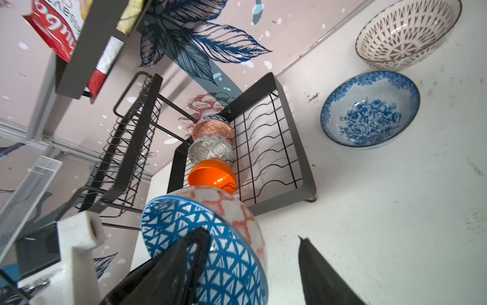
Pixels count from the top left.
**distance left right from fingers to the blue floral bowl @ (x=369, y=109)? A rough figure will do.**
22 centimetres right

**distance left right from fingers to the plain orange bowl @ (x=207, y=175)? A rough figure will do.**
8 centimetres left

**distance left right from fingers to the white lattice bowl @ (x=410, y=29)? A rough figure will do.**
28 centimetres right

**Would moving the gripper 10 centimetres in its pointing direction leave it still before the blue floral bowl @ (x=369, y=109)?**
yes

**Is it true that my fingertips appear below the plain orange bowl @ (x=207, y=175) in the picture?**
yes

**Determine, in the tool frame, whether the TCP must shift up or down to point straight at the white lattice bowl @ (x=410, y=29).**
up

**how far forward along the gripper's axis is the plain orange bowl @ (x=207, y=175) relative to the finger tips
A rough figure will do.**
28 centimetres

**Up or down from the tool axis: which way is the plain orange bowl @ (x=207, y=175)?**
down

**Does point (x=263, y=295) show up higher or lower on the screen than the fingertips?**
lower

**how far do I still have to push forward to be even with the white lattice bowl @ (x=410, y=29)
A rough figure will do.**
27 centimetres

